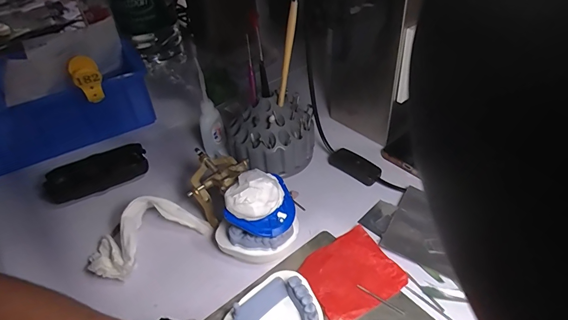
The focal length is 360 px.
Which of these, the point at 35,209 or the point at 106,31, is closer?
the point at 35,209

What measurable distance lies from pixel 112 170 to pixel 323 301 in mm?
293

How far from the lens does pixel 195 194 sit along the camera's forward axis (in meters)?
0.350

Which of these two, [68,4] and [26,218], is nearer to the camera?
[26,218]

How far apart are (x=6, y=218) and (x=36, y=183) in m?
0.053

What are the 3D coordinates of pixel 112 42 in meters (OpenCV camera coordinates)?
(-0.242, -0.165, 0.508)

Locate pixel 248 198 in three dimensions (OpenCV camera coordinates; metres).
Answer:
(-0.030, 0.032, 0.305)

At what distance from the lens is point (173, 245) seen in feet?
1.209

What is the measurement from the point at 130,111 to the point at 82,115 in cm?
6.1

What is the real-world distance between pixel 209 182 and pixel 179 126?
0.680 feet

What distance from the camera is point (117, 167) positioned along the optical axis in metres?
0.438

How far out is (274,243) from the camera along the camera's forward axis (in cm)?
32.5

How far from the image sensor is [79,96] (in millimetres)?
466

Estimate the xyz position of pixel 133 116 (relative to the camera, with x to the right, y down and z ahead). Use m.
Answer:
(-0.217, -0.062, 0.522)

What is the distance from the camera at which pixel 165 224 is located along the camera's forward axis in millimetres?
392

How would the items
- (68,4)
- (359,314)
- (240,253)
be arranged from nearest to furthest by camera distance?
(359,314) → (240,253) → (68,4)

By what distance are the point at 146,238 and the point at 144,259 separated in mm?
24

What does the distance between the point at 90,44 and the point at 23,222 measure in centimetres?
23.5

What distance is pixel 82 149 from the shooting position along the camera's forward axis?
50.9cm

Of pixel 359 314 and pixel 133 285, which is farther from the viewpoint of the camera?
pixel 133 285

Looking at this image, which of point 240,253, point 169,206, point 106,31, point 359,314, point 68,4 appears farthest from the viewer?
point 68,4

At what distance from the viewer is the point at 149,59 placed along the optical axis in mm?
648

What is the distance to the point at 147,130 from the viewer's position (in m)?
0.542
